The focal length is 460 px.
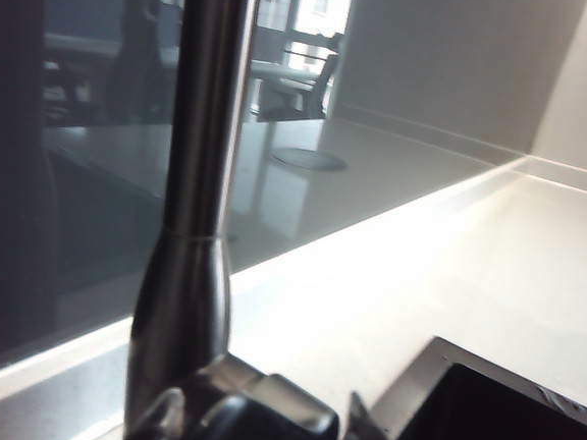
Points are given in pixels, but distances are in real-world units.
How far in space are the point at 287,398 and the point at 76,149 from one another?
147 mm

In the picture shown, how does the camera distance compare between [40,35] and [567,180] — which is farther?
[567,180]

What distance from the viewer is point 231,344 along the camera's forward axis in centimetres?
34.6

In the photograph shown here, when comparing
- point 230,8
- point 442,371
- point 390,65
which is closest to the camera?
point 230,8

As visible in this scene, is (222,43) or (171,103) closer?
(222,43)

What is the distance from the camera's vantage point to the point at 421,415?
0.313m

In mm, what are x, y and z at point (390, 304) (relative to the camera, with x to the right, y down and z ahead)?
(96, 83, 450)

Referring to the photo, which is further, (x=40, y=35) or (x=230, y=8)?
(x=40, y=35)

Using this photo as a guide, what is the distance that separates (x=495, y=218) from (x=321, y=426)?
29.16 inches

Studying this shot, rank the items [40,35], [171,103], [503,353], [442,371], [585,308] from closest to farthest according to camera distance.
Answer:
[40,35] < [171,103] < [442,371] < [503,353] < [585,308]

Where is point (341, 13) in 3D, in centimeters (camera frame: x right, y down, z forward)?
(3.7, -15.7, 35.3)

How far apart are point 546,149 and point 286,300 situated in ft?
3.268

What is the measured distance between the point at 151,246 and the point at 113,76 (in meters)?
0.101

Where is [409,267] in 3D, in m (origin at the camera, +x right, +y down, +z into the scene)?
(0.137, 0.056, 0.544)

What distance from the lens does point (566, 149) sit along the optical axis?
110.8cm

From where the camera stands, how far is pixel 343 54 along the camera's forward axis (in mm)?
375

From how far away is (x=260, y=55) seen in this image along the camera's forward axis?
0.299 metres

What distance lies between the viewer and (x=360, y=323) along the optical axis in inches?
16.01

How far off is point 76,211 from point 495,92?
2.300 ft

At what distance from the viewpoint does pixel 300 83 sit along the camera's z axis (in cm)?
34.2

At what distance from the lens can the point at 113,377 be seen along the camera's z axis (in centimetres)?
25.3

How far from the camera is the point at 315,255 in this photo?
1.384 ft

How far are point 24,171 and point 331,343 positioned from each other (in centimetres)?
25.2
